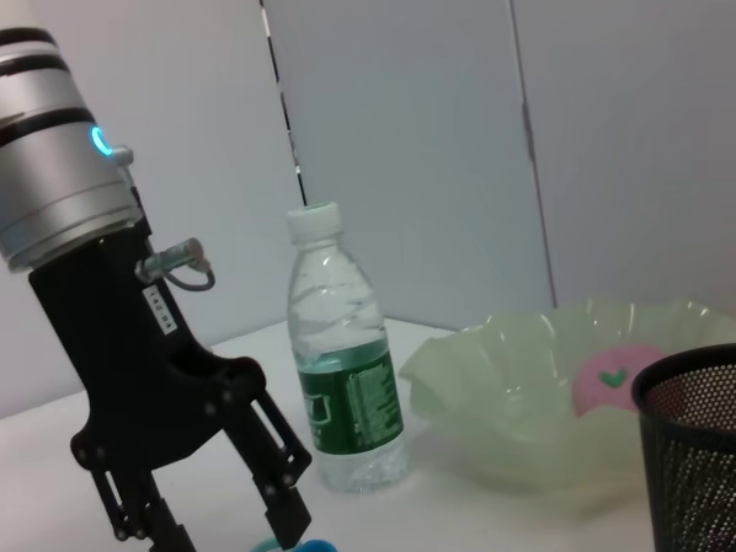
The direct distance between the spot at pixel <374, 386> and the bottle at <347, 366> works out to 0.8 in.
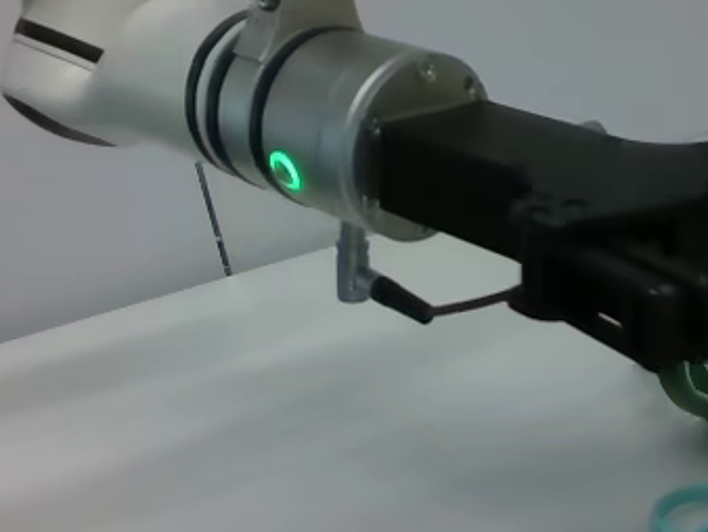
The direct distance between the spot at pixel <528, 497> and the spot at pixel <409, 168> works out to 6.7 in.
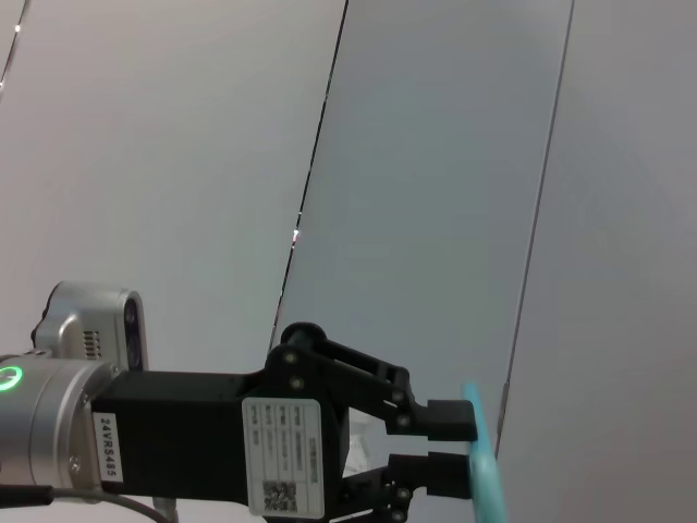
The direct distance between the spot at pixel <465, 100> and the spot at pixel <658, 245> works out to 11.7 in.
